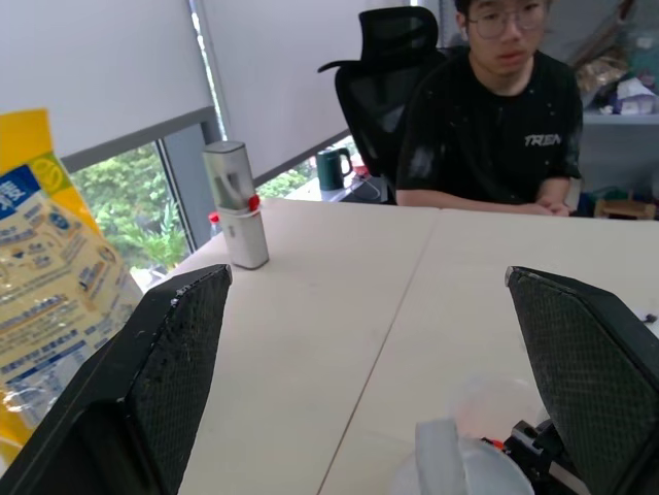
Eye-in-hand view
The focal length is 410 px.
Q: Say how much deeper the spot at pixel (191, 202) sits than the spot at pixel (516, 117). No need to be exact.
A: roughly 21 centimetres
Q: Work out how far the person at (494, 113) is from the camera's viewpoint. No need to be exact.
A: roughly 90 centimetres
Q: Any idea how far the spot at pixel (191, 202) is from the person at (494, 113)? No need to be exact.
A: roughly 80 centimetres
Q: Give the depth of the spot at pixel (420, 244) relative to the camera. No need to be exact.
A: roughly 64 centimetres
